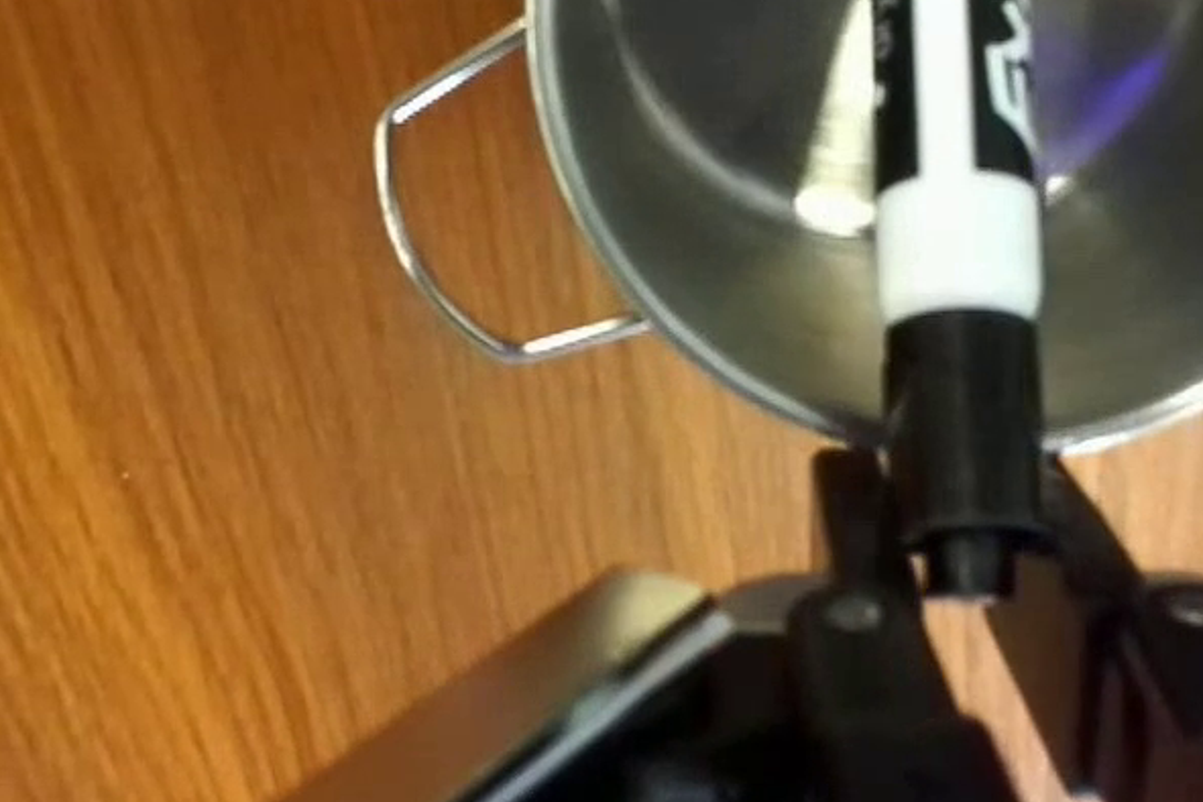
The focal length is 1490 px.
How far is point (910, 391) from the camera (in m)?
0.156
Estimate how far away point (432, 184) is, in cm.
22.2
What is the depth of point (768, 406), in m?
0.171
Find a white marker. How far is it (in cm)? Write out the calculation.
Location: (953, 53)
Endpoints: (874, 125), (1031, 119)
Span in the image = √((1031 - 874)² + (125 - 119)²) = 157 px
Physical span ≈ 1.7 cm
Depth = focal length · physical span / span in the image = 1490 · 1.7 / 157 = 16.1 cm
